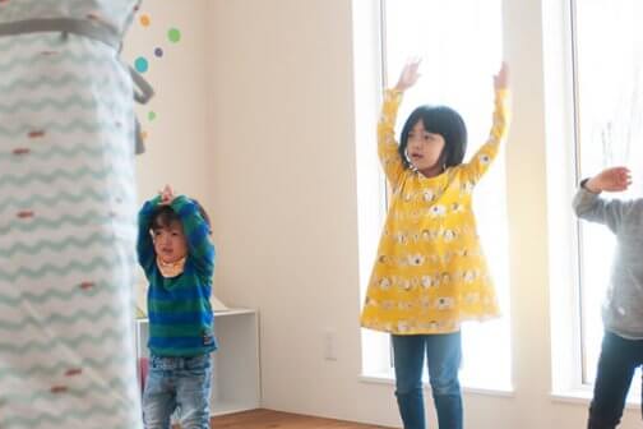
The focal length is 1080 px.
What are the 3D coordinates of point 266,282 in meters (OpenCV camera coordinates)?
(-0.23, 0.29, 4.59)

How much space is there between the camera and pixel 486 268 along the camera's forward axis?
337 centimetres

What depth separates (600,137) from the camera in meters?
3.53

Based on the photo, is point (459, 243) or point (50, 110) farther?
point (459, 243)

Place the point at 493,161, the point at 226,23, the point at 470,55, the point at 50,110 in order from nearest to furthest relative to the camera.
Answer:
the point at 50,110 < the point at 493,161 < the point at 470,55 < the point at 226,23

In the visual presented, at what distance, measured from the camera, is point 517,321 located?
3.60 m

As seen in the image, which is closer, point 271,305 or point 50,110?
point 50,110

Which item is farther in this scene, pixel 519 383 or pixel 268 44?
pixel 268 44

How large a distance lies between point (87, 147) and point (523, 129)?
272 centimetres

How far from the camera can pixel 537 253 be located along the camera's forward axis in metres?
3.53

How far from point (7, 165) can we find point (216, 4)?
3.94m

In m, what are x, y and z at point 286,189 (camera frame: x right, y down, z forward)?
(-0.14, -0.10, 4.49)

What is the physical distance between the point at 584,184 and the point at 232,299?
7.34 ft

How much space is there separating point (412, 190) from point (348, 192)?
803 mm

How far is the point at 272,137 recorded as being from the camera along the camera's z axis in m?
4.55

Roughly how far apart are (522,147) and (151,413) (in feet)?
4.80

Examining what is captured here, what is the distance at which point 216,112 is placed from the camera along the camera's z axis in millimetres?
4839

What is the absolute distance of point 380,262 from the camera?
11.3 feet

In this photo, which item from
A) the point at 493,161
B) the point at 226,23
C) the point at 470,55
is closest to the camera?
the point at 493,161

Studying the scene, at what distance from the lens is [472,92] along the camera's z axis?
3.92 metres

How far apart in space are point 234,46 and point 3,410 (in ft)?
12.7

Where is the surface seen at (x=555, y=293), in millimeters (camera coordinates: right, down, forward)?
(772, 259, 3504)

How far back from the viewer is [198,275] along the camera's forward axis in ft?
11.1
